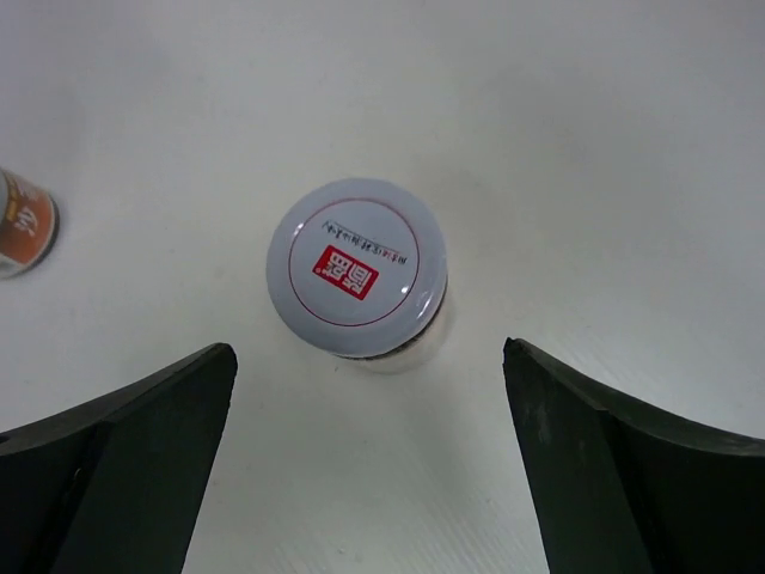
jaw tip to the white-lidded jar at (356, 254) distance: 3.6 cm
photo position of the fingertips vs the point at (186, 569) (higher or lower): higher
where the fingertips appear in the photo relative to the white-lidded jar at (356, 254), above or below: below
